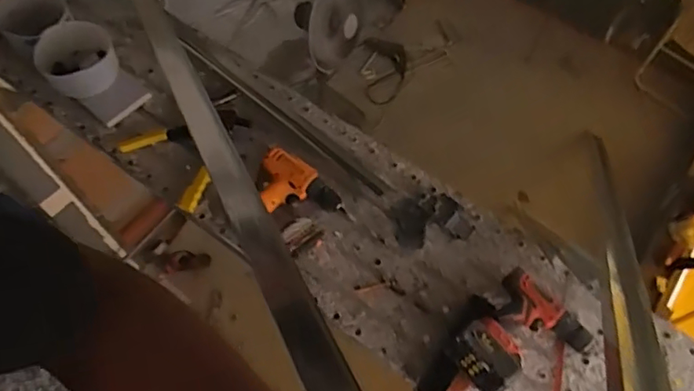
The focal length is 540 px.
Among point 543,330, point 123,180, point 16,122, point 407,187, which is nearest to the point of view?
point 543,330

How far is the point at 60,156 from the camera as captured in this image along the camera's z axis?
1886mm

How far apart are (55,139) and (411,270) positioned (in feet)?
4.461

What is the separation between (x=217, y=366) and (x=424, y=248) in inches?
31.08

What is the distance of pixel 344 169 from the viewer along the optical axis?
118.2 cm

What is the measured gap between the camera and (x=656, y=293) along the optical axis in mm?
2542

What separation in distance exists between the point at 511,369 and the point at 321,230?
0.432 metres

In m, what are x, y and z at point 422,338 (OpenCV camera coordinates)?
(0.144, 0.270, 1.031)

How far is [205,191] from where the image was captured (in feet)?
3.718

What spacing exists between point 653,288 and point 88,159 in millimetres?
2508

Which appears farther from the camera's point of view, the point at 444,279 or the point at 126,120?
the point at 126,120

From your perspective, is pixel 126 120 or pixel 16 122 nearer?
pixel 126 120

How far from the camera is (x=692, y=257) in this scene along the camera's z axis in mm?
2510

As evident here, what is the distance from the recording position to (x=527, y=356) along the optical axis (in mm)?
1006

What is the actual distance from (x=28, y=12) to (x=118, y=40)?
200 mm

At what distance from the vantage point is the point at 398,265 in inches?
42.77

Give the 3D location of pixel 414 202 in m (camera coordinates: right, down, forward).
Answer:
(0.140, 0.014, 1.137)

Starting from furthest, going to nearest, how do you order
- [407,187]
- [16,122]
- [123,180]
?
[123,180] → [16,122] → [407,187]

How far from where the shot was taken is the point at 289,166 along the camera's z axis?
44.38 inches

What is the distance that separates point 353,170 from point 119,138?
0.537 m

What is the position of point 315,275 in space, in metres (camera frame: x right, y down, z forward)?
(-0.062, 0.157, 1.069)

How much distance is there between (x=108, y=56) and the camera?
1.216m

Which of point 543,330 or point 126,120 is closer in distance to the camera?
point 543,330
